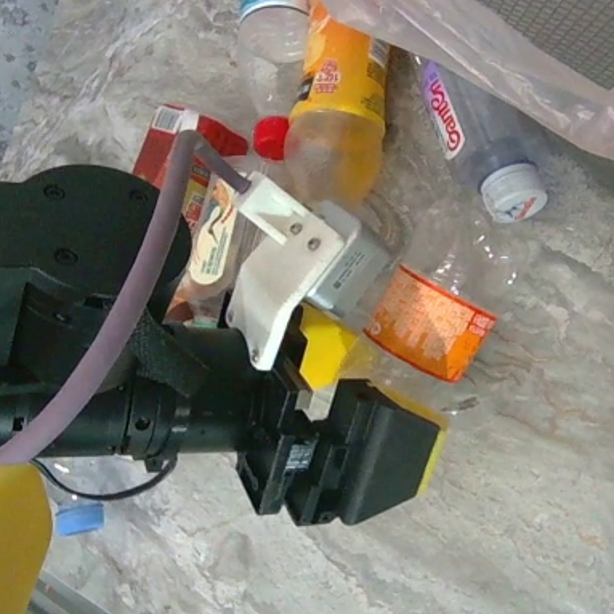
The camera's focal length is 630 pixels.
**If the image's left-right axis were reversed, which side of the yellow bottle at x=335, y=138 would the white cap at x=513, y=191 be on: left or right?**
left

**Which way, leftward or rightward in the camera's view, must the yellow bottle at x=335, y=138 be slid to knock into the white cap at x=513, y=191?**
rightward

